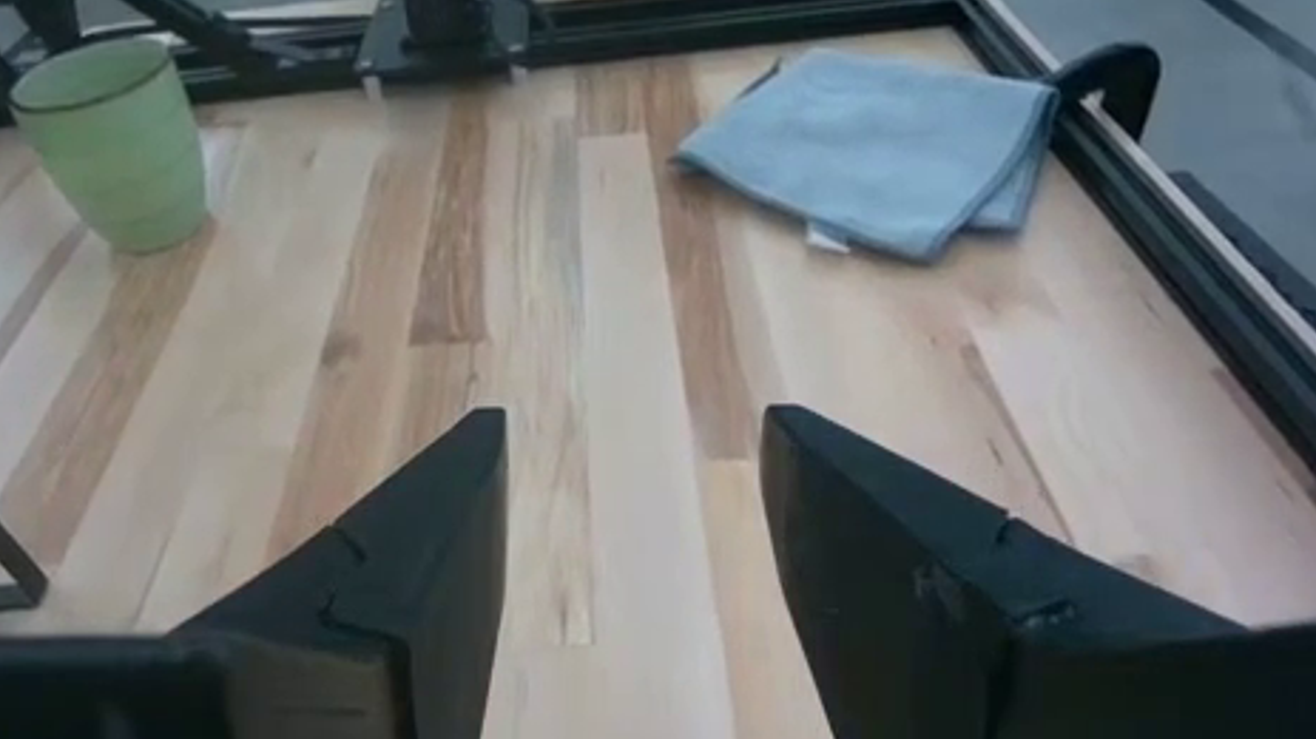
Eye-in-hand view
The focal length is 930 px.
Please tell me how long the bright green ceramic mug at (103,100) is.
Answer:
0.121 m
gripper aperture needed for the bright green ceramic mug at (103,100)?
Answer:
0.081 m
Find the depth of the bright green ceramic mug at (103,100).
Answer:
0.484 m
How far are the grey cloth at (879,146) and the bright green ceramic mug at (103,100) from each other?
Answer:
0.422 m
